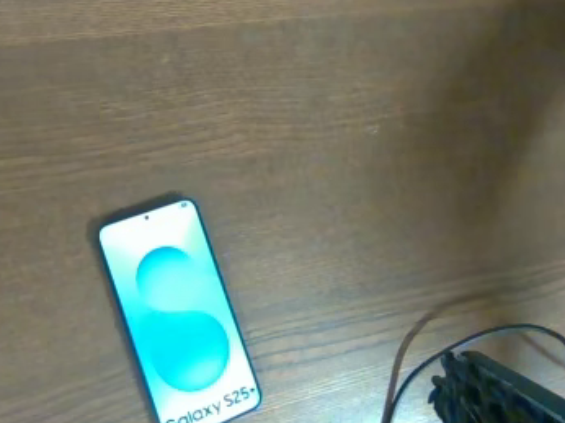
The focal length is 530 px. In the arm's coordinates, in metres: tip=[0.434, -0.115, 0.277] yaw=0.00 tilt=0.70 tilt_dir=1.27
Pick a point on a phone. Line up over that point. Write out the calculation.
Phone: at (165, 278)
Where the gripper would land: (101, 315)
Offset right in the image ≈ 0.043 m
Offset up in the image ≈ 0.026 m
Image right, in the arm's axes = (cos(yaw), sin(yaw)) = (cos(0.00), sin(0.00)) = (1.000, 0.000)
Image up, in the arm's axes = (-sin(yaw), cos(yaw)) = (0.000, 1.000)
Move = offset right · image right + offset up · image up = 0.043 · (1.000, 0.000) + 0.026 · (0.000, 1.000) = (0.043, 0.026) m
Goal = tip + move = (0.434, -0.115) + (0.043, 0.026) = (0.477, -0.089) m
Distance to move = √(0.043² + 0.026²) = 0.050 m
Already lined up (within 0.02 m)? 0.050 ≥ 0.02, so no
